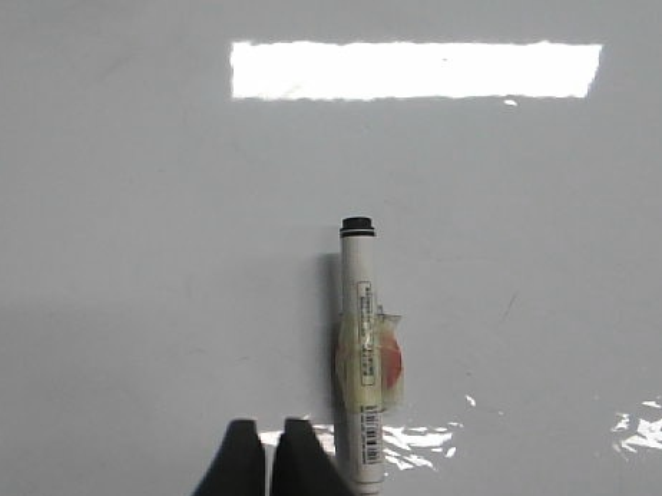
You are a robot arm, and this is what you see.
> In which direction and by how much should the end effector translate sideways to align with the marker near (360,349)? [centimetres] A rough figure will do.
4 centimetres right.
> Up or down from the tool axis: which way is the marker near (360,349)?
Down.
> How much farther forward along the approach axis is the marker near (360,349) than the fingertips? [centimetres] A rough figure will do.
17 centimetres.
